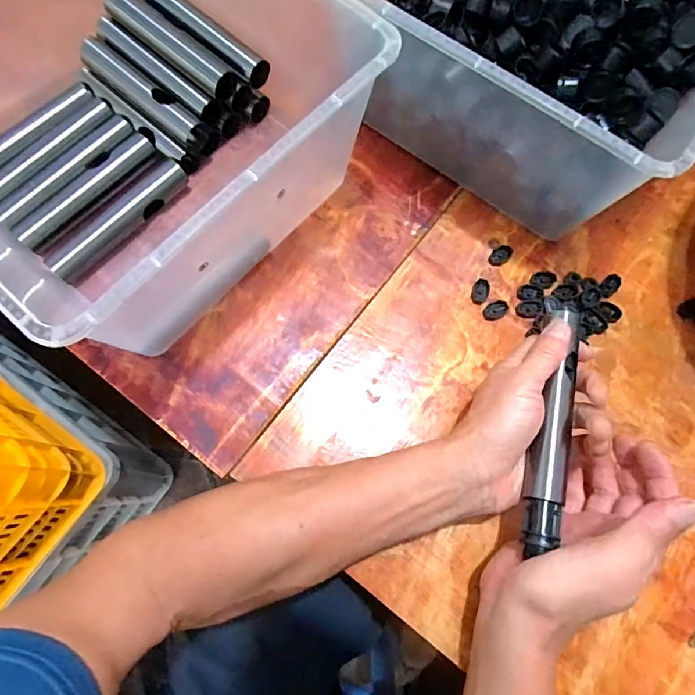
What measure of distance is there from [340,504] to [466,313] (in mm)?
204

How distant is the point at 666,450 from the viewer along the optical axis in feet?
1.250

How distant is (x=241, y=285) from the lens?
411mm

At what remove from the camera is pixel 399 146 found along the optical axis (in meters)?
0.466

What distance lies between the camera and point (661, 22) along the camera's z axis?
387mm

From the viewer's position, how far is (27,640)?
22.7 cm

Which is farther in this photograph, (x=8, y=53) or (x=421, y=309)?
(x=8, y=53)

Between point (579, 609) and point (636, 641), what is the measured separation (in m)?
0.133

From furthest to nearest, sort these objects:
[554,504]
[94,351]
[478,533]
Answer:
[94,351] > [478,533] > [554,504]

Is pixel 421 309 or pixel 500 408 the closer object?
pixel 500 408

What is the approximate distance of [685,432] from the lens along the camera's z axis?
1.267ft

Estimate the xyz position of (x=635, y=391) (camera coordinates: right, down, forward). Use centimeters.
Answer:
(24.5, 3.7, 39.5)

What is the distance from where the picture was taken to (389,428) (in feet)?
1.265

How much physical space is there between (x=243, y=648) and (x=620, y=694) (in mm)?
287

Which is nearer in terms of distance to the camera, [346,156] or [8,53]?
[346,156]

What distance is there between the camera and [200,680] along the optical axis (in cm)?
37.9

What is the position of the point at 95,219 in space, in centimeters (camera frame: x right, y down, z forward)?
(-21.9, -11.0, 40.2)

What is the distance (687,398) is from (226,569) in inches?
15.41

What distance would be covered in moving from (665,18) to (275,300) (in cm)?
40.2

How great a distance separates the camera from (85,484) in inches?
26.24

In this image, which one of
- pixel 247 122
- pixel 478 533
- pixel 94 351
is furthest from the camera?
pixel 247 122

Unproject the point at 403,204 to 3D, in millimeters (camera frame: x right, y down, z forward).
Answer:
(53, -136, 443)

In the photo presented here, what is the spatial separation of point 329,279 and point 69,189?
0.240 m
